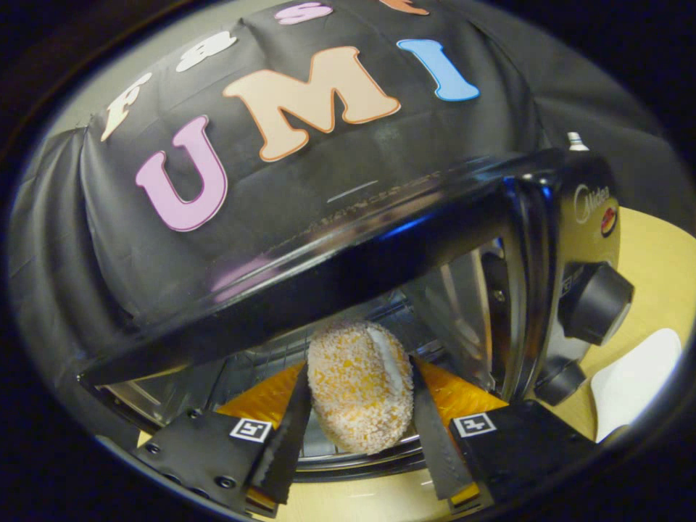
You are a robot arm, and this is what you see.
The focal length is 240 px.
Next: point (173, 245) or point (467, 106), which is closer to the camera?
[1] point (173, 245) [2] point (467, 106)

[2]

Figure out whether point (418, 383) or point (229, 424) is nearer the camera.
[1] point (229, 424) [2] point (418, 383)

[1]

From the camera, how far is point (233, 187)?
[1] 50.5 cm [2] 91.6 cm [3] 166.2 cm [4] 27.9 cm

[1]

Estimate depth: point (346, 152).
[1] 49.2 cm [2] 33.2 cm [3] 73.0 cm

[1]

Could you tell me how far apart point (467, 106) and point (418, 383) really are?
[1] 70.9 cm [2] 141.9 cm [3] 35.4 cm

[1]

Can you tell how far point (416, 122) is from the camera?
[1] 67.4 cm [2] 97.0 cm [3] 139.7 cm [4] 46.8 cm

[4]

How far does point (346, 152) sit from point (233, 187)?
[1] 28.4 cm [2] 11.5 cm [3] 7.3 cm [4] 18.1 cm

[1]

